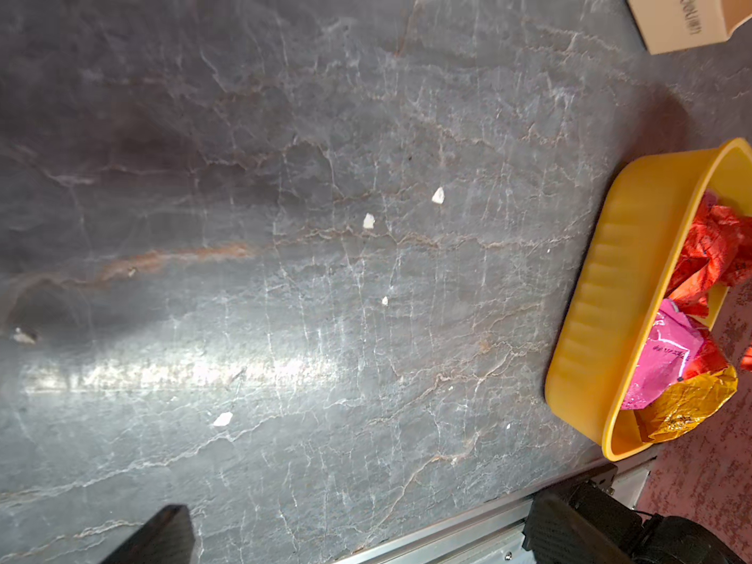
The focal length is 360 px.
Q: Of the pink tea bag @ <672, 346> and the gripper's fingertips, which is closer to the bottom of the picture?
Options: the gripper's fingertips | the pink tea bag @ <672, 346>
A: the gripper's fingertips
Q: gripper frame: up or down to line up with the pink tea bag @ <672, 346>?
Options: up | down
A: down
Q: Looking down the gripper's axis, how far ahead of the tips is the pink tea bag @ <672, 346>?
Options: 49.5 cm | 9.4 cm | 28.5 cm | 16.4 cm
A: 16.4 cm
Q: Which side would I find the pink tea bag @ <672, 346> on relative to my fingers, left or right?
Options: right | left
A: right
